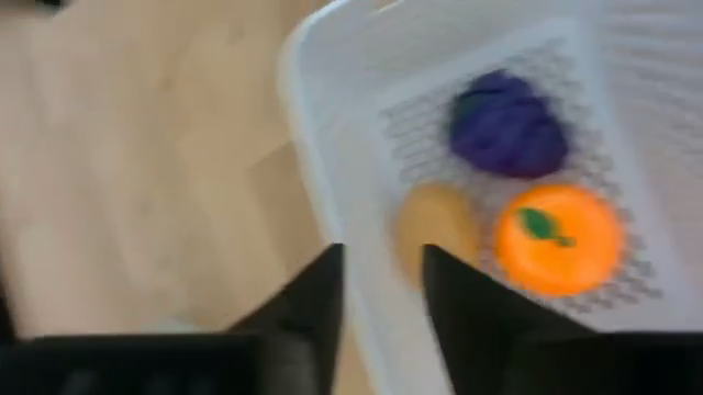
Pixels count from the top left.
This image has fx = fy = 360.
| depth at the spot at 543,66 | 18.9 cm |
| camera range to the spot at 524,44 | 19.1 cm |
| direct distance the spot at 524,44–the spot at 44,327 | 45.5 cm |
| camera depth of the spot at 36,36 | 32.6 cm |
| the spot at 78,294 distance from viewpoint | 31.4 cm |
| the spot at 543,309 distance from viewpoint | 6.7 cm |
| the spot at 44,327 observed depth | 33.0 cm |
